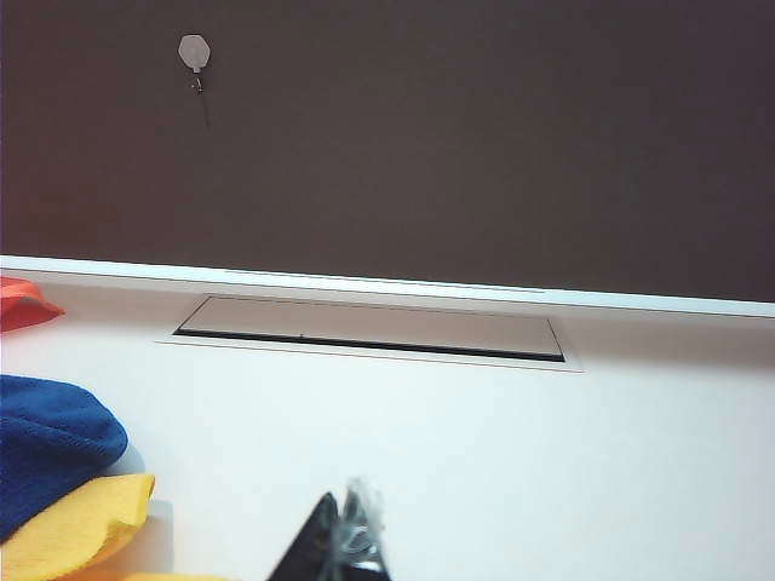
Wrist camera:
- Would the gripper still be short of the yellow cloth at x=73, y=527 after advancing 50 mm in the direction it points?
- Yep
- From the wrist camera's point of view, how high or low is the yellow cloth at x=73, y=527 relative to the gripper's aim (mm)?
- Down 158 mm
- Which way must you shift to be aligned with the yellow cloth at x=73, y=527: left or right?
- Left
